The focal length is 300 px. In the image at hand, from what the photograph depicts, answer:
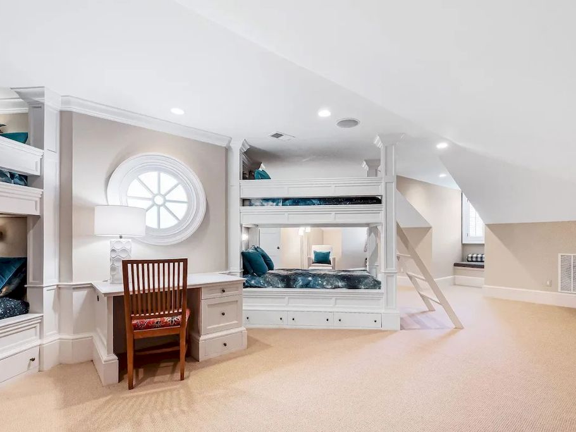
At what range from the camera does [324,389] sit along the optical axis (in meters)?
2.23

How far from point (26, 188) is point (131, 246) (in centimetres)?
94

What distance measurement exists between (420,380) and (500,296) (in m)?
4.25

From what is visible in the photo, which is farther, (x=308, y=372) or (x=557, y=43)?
(x=308, y=372)

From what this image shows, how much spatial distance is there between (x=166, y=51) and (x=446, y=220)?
22.0 feet

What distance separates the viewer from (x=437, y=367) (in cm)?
258

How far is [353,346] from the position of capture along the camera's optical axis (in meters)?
3.09

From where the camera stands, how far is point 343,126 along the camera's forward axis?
3449 mm

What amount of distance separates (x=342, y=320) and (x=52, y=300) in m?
2.97

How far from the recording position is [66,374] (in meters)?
2.61

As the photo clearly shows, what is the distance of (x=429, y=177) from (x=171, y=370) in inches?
223

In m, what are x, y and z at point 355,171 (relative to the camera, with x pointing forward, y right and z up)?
(5.63, 1.27, 0.84)

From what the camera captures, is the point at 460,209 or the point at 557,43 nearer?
the point at 557,43

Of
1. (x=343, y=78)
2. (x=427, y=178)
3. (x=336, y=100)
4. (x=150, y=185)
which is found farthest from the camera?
(x=427, y=178)

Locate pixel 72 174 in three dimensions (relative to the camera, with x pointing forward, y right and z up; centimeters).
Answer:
(293, -201, 39)

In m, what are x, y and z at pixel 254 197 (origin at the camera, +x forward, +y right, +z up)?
(3.96, -0.43, 0.24)

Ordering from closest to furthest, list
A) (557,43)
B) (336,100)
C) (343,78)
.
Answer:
(557,43) < (343,78) < (336,100)

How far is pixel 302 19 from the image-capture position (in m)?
1.68

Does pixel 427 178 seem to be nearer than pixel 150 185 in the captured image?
No

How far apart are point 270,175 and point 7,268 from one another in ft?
13.4

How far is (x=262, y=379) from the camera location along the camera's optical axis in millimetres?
2391

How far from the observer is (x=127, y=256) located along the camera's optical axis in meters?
2.86

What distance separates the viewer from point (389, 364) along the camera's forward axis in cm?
265
